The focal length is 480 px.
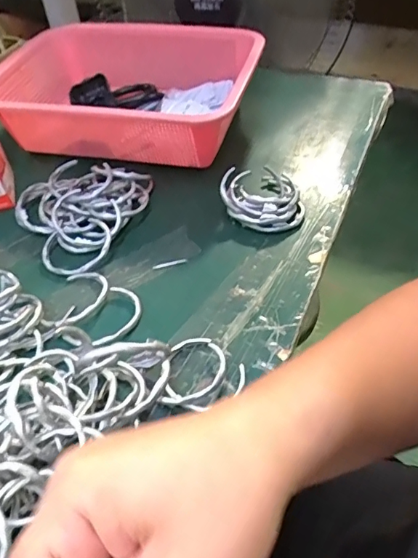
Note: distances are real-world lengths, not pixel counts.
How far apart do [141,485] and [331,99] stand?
58.4 cm

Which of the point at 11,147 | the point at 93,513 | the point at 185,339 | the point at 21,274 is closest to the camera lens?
the point at 93,513

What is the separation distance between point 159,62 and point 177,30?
0.159 feet

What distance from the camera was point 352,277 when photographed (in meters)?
1.295

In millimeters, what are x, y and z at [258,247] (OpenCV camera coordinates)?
(47, -29, 456)

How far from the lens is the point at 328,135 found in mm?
555

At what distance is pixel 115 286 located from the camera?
1.406 ft

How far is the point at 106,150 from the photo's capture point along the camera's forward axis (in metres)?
0.541

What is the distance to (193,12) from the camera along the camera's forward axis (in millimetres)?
663

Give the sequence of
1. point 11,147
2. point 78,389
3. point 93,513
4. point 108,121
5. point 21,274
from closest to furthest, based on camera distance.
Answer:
point 93,513 < point 78,389 < point 21,274 < point 108,121 < point 11,147

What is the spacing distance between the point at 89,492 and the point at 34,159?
51.5cm

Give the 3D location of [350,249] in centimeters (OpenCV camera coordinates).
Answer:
(41.2, -8.4, 139.6)

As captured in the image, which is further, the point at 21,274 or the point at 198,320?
the point at 21,274

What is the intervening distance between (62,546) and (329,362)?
12.3 centimetres

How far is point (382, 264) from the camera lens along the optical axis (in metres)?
1.372

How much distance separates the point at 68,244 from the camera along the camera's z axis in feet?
1.527

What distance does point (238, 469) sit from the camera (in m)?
0.153

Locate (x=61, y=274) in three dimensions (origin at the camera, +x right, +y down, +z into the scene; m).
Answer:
(-0.135, -0.004, 0.445)

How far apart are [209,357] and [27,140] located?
35.3 centimetres

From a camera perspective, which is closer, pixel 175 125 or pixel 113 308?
pixel 113 308

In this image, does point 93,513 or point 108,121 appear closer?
point 93,513

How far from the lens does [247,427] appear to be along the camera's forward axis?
16.7 cm
